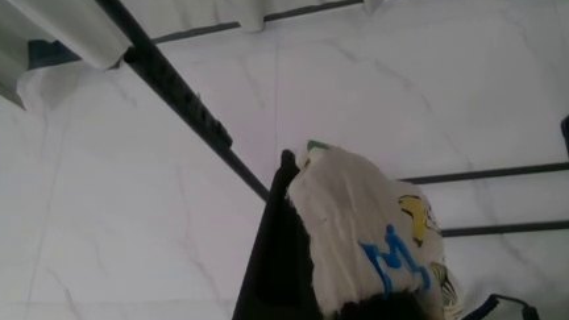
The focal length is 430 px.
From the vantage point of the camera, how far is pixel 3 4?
57.51 inches

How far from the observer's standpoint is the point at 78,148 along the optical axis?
1.48 m

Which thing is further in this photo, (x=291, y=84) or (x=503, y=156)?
(x=291, y=84)

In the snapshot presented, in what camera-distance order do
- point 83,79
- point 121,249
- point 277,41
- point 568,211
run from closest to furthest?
1. point 568,211
2. point 121,249
3. point 277,41
4. point 83,79

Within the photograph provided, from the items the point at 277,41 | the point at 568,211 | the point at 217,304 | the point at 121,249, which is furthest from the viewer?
the point at 277,41

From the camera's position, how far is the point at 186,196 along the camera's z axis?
1294 mm

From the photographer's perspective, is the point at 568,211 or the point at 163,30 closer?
the point at 568,211

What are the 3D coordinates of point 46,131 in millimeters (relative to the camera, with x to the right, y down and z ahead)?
(-882, -107, 1553)

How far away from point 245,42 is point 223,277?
780 mm

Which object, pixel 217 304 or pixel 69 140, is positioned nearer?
pixel 217 304

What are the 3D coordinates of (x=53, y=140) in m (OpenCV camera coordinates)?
(-0.843, -0.072, 1.527)

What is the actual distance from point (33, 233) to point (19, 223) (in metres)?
0.08

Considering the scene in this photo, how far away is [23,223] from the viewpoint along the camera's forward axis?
141.8 centimetres

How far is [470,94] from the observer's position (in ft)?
3.89

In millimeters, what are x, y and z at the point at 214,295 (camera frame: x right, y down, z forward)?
(-194, 373, 1149)

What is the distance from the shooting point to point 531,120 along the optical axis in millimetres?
1114

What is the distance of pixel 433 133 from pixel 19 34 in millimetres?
1525

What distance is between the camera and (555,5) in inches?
48.05

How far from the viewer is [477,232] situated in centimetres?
103.9

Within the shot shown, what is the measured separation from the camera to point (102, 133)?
58.21 inches

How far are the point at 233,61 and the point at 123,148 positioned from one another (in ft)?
1.56

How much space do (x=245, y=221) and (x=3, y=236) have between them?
88.7 cm

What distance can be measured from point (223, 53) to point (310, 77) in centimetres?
33.4
